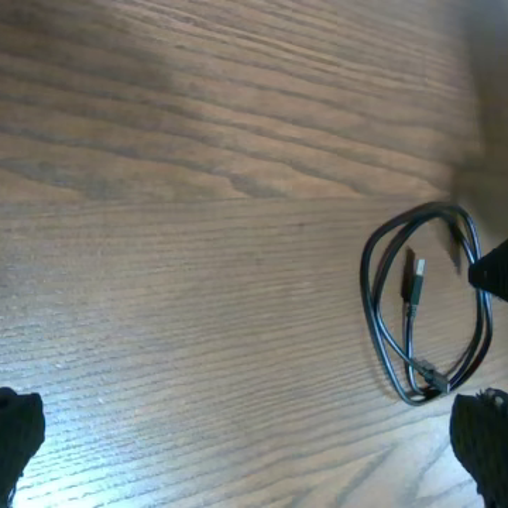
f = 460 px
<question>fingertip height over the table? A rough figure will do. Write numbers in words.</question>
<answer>thirteen centimetres</answer>
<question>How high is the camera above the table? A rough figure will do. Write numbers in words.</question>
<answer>twenty-one centimetres</answer>
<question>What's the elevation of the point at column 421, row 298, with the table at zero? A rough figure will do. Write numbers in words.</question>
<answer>zero centimetres</answer>
